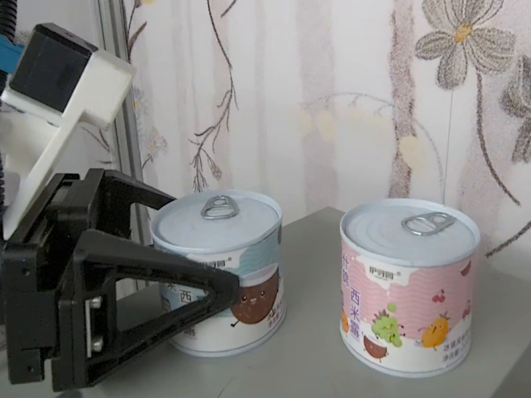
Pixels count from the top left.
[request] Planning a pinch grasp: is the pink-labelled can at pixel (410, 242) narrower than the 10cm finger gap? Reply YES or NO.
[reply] YES
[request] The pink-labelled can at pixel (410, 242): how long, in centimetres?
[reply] 9.5cm
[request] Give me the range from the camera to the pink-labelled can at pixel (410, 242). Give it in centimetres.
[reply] 23.7cm
